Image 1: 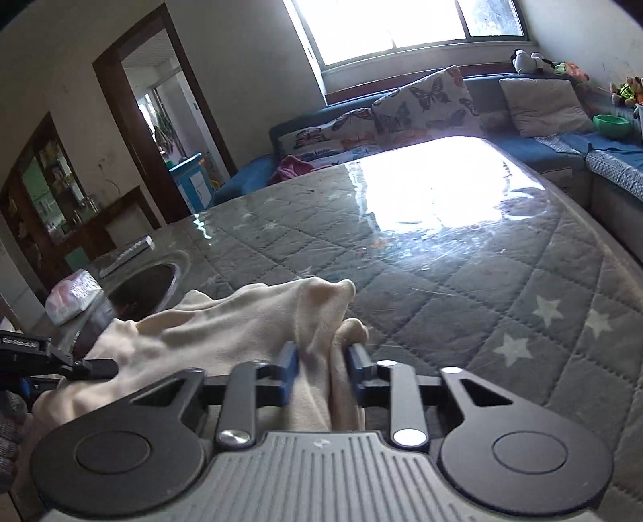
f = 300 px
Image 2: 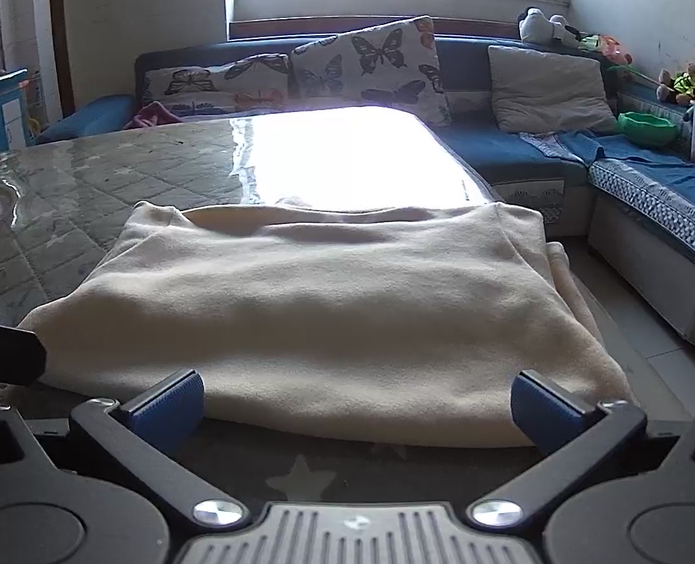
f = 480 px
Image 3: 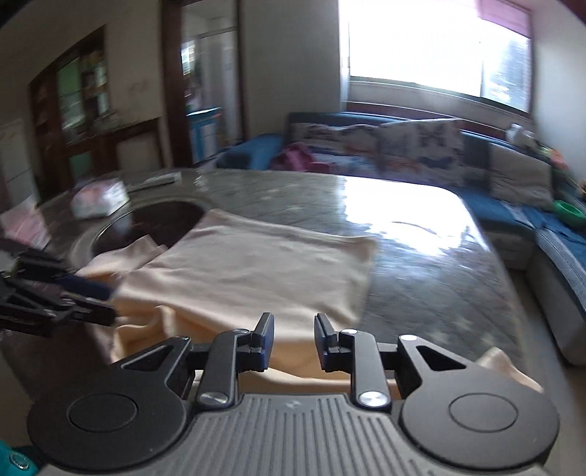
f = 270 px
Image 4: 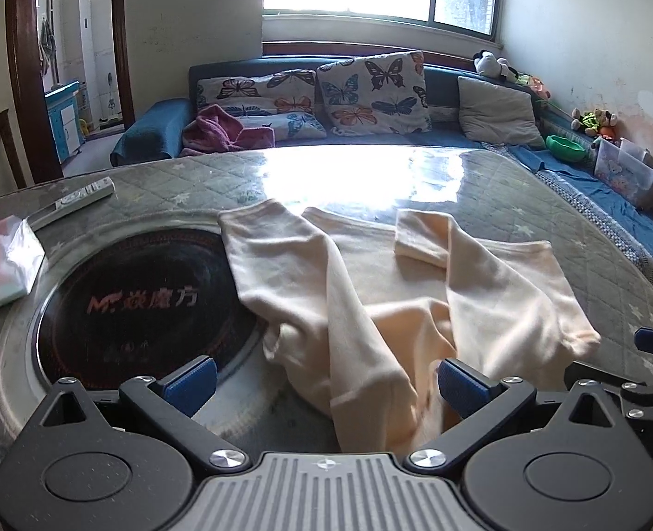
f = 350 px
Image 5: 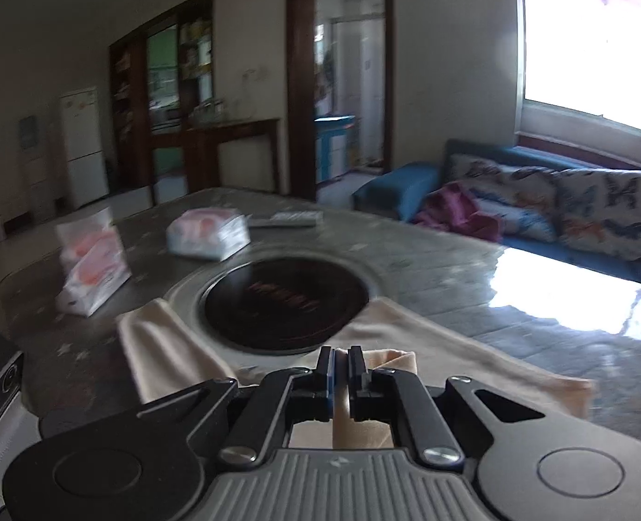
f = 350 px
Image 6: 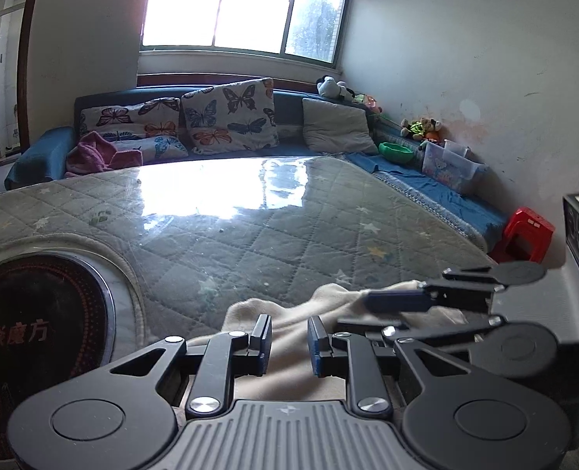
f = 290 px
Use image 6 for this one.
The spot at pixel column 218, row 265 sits 10.6 in from the camera.
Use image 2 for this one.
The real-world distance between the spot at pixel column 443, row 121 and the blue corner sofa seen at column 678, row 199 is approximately 40.4 in.
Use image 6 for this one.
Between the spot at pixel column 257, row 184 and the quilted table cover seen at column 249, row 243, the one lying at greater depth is the spot at pixel column 257, row 184.
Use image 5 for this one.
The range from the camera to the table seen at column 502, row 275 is 19.5 in.
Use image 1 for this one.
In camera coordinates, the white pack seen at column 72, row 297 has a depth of 16.8 in.
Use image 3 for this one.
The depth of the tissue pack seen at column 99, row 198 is 19.2 in.
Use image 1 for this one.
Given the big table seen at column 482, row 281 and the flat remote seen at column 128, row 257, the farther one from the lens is the flat remote.
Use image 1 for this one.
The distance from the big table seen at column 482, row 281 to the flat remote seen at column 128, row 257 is 27.0 in.
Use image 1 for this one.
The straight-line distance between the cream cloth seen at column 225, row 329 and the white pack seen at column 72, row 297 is 18.8 in.
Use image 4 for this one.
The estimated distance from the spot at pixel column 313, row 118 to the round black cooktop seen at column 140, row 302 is 61.2 in.
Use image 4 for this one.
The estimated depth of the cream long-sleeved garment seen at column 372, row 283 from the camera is 11.3 in.
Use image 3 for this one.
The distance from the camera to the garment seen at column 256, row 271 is 13.2 in.
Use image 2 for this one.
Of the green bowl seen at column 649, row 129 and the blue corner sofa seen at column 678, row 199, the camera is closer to the blue corner sofa.
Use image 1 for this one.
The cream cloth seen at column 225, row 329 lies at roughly 7.5 in from the camera.
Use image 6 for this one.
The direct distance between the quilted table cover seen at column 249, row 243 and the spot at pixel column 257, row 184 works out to 6.4 in.
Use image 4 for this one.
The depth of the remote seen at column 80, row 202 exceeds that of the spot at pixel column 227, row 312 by 4.7 in.
